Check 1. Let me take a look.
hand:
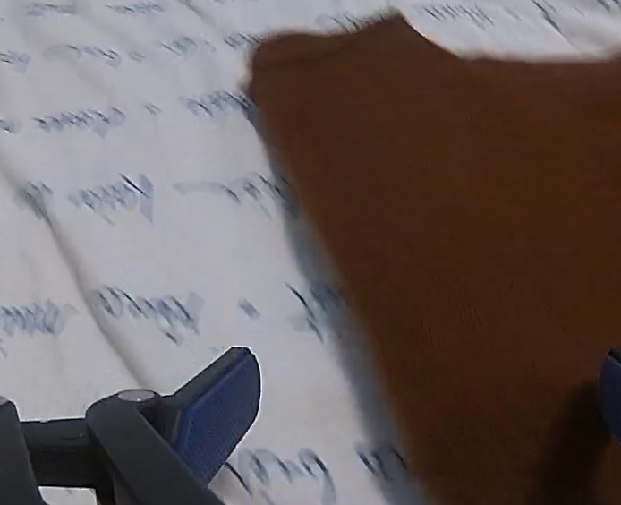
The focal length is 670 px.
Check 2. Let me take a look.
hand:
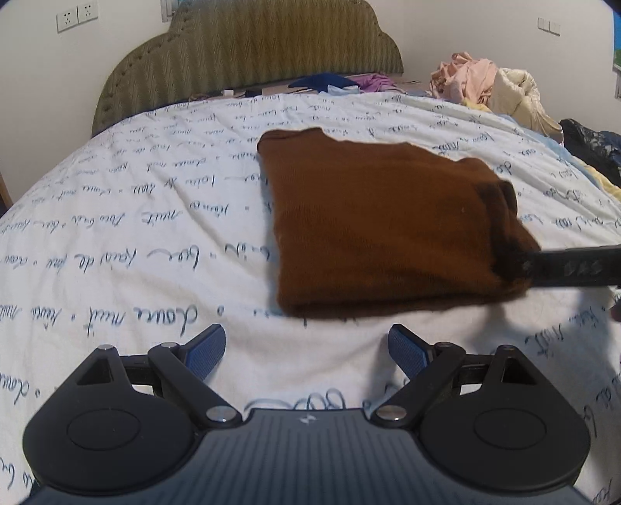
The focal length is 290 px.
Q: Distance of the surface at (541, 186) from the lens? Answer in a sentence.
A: The distance from the camera to the surface at (541, 186) is 29.6 centimeters.
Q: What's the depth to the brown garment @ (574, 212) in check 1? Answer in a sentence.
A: The distance from the camera to the brown garment @ (574, 212) in check 1 is 22.4 centimeters.
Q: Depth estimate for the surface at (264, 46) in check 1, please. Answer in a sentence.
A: The camera is separated from the surface at (264, 46) in check 1 by 33.2 centimeters.
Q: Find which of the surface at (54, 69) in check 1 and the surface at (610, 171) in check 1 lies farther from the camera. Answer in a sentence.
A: Between the surface at (610, 171) in check 1 and the surface at (54, 69) in check 1, the one that lies farther from the camera is the surface at (54, 69) in check 1.
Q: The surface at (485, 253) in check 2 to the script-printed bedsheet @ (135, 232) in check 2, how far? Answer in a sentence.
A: The straight-line distance between the surface at (485, 253) in check 2 and the script-printed bedsheet @ (135, 232) in check 2 is 29.4 centimeters.
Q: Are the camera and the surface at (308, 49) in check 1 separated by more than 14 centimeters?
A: Yes.
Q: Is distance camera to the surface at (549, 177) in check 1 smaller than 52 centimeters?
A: Yes.
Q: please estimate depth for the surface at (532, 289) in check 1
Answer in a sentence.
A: The range from the camera to the surface at (532, 289) in check 1 is 20.4 centimeters.
